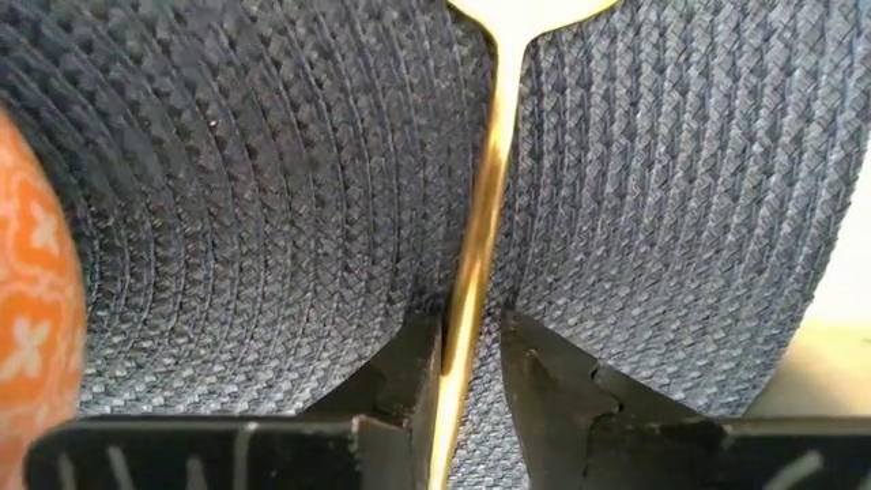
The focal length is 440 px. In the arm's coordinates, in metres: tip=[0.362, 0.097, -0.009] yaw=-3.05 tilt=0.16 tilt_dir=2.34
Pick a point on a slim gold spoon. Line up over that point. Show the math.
Slim gold spoon: at (515, 21)
Where the gripper would land: (474, 322)
Offset right in the picture ≈ 0.005 m
Offset up in the picture ≈ 0.066 m
Picture right, in the arm's axes = (cos(yaw), sin(yaw)) = (cos(-3.05), sin(-3.05)) = (-0.996, -0.091)
Picture up, in the arm's axes = (-sin(yaw), cos(yaw)) = (0.091, -0.996)
Move = offset right × picture right + offset up × picture up = 0.005 × (-0.996, -0.091) + 0.066 × (0.091, -0.996) = (0.001, -0.066) m
New position = tip + move = (0.362, 0.097) + (0.001, -0.066) = (0.363, 0.031) m
Distance to move = √(0.001² + (-0.066)²) = 0.066 m
Lined up before the move (within 0.02 m)? 0.066 ≥ 0.02, so no
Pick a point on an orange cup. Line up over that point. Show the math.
Orange cup: at (41, 271)
Where the gripper would land: (474, 322)
Offset right in the picture ≈ -0.066 m
Offset up in the picture ≈ 0.036 m
Picture right, in the arm's axes = (cos(yaw), sin(yaw)) = (cos(-3.05), sin(-3.05)) = (-0.996, -0.091)
Picture up, in the arm's axes = (-sin(yaw), cos(yaw)) = (0.091, -0.996)
Move = offset right × picture right + offset up × picture up = -0.066 × (-0.996, -0.091) + 0.036 × (0.091, -0.996) = (0.069, -0.030) m
New position = tip + move = (0.362, 0.097) + (0.069, -0.030) = (0.431, 0.067) m
Distance to move = √(0.069² + (-0.030)²) = 0.075 m
Lined up before the move (within 0.02 m)? 0.075 ≥ 0.02, so no
